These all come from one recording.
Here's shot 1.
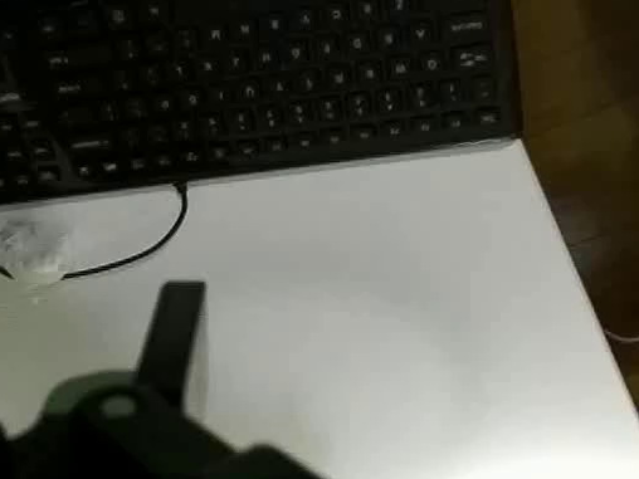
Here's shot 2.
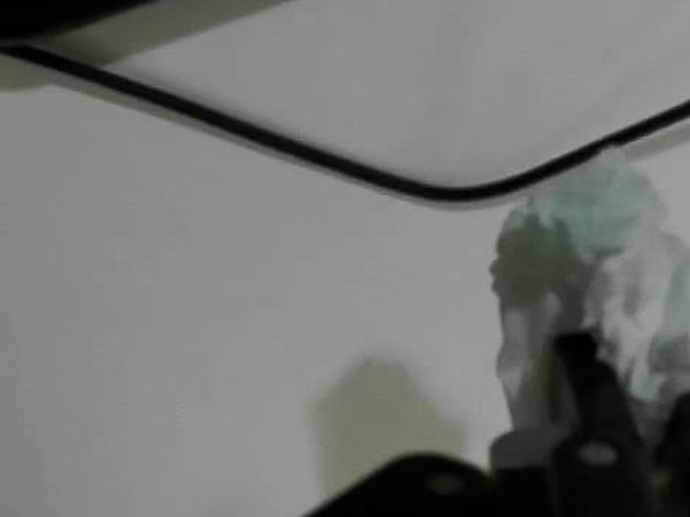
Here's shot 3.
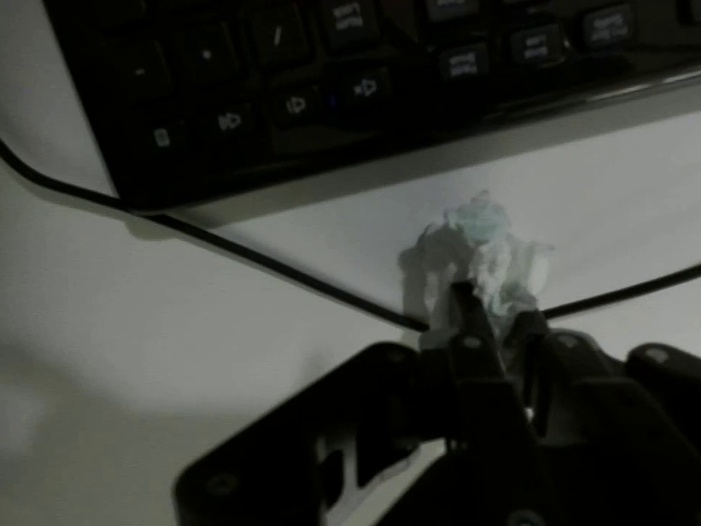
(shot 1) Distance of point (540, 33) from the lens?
131.1 cm.

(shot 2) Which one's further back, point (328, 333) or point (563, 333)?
Point (328, 333).

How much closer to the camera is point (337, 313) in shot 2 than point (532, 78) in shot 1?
105.8 cm.

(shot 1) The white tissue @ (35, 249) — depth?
64.2 cm.

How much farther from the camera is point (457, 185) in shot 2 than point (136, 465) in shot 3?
4.6 cm.

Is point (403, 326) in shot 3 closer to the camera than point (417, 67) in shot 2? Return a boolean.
True

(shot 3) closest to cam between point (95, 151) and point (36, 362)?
Point (95, 151).

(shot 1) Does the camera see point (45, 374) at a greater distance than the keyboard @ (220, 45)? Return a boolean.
True

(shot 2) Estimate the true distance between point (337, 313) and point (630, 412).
15.0 cm.

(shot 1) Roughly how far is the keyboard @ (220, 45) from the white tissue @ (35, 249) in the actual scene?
20.3 cm.

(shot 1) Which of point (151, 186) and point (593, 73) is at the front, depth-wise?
Point (151, 186).

